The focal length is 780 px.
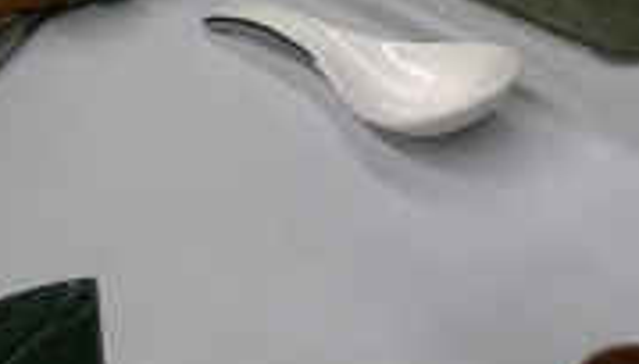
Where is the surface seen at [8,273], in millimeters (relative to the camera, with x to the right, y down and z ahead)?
(-82, 25, 214)

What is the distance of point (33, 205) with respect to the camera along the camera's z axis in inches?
9.19

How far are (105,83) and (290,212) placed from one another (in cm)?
10.2

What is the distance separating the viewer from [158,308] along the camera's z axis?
0.633 feet

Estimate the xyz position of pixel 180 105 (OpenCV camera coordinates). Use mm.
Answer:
(-44, -24, 257)

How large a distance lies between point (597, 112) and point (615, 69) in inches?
0.84

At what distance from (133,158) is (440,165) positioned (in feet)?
0.305

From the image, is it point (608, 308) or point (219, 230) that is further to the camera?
point (219, 230)

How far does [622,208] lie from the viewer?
0.611 ft

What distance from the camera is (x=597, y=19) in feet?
0.745

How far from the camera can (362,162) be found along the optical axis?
21.8cm

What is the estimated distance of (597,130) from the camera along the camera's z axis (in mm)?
209

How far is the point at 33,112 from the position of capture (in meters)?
0.270

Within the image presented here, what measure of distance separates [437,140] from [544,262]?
54 mm

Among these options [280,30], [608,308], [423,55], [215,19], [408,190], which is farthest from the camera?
[215,19]

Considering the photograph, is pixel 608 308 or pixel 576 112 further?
pixel 576 112

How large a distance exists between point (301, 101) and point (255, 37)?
4.5cm

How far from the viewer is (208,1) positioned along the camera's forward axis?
0.305 metres

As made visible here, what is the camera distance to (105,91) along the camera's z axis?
27.2 centimetres

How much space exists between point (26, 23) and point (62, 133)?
0.075 metres

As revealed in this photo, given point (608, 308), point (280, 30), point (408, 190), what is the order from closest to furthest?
point (608, 308), point (408, 190), point (280, 30)

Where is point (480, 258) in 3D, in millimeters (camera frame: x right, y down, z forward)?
(39, 19, 183)

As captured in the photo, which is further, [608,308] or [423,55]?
[423,55]
